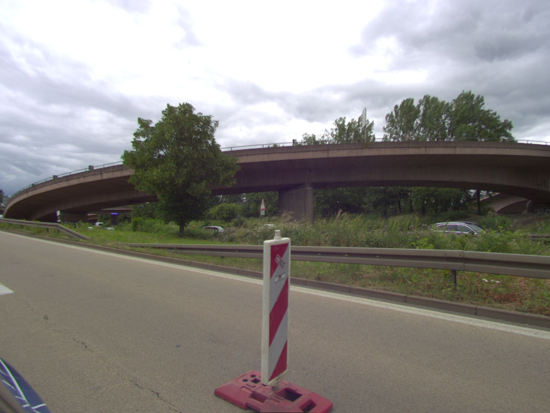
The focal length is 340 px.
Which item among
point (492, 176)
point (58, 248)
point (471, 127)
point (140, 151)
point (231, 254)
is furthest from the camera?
point (471, 127)

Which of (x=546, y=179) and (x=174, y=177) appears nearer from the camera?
(x=174, y=177)

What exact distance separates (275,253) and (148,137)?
1537 centimetres

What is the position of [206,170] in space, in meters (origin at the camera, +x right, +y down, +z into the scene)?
(-3.90, -1.99, 19.58)

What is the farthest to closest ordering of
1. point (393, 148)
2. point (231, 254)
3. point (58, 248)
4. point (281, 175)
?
point (281, 175) → point (393, 148) → point (58, 248) → point (231, 254)

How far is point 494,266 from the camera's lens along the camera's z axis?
197 inches

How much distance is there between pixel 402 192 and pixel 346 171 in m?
20.3

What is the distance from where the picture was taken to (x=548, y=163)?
38.9 m

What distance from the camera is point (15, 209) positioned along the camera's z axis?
192ft

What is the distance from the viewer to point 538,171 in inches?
1609

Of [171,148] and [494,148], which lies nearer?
[171,148]

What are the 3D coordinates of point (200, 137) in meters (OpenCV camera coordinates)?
(-4.03, -3.63, 18.78)

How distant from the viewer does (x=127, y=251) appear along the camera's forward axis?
1208cm

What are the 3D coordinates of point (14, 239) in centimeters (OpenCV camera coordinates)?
(-1391, 172, 1868)

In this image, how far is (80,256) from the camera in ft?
38.0

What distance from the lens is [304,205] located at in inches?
1367

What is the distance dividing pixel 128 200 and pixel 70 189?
745 cm

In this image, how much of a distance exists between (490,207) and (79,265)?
199ft

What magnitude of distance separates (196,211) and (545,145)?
3589cm

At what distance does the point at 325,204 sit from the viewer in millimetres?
55810

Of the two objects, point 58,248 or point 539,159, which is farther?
point 539,159

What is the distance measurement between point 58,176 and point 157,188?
30604mm

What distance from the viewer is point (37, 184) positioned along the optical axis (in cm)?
4482
